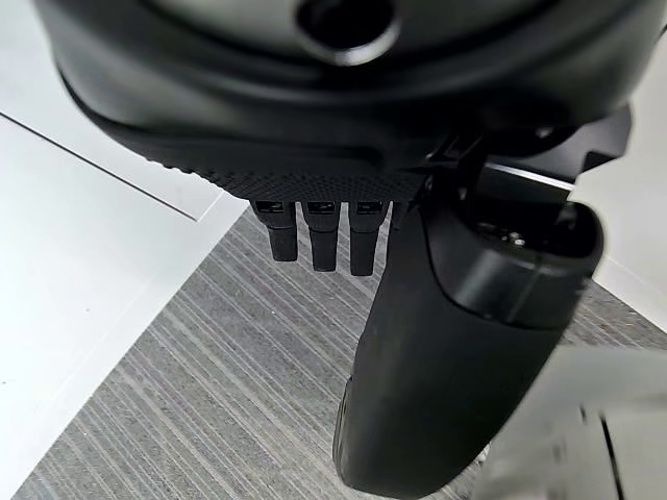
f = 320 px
<question>From where this photo was taken, how far away is point (178, 152)? A rough figure will do.</question>
<answer>62mm</answer>
<question>Give me the range from the camera to point (412, 427). A rough figure will do.</question>
<answer>85mm</answer>
<question>Range to point (130, 427)? A rough figure will do.</question>
<answer>664mm</answer>
<question>Is the camera more than 700mm away from point (177, 177)?</question>
<answer>No</answer>
